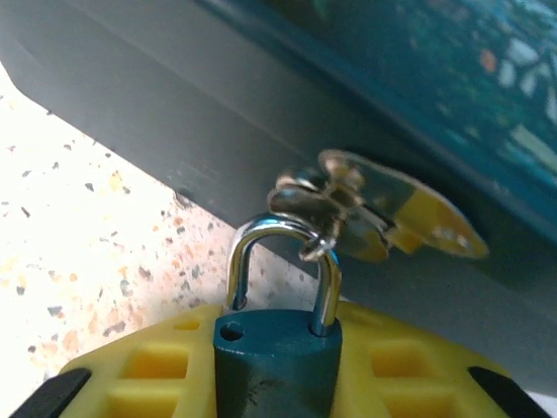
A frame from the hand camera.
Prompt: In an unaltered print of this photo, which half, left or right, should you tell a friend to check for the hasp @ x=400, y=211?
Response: right

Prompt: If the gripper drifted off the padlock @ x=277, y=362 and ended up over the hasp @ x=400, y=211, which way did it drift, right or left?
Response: right

